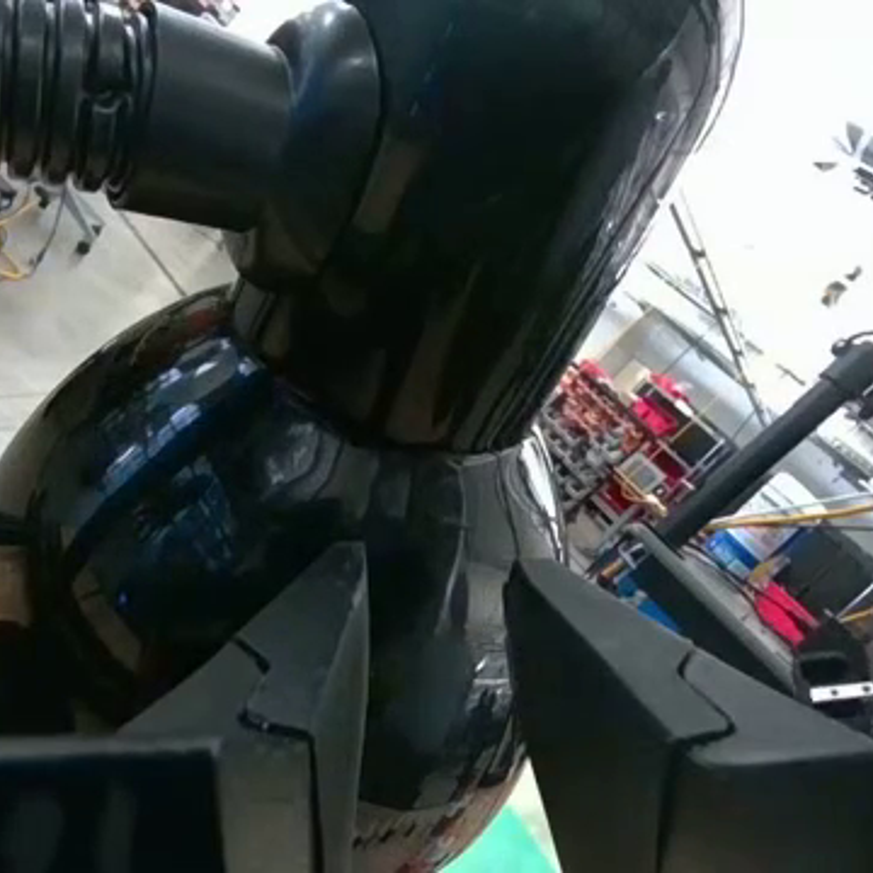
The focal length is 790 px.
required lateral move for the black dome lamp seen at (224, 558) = Left.
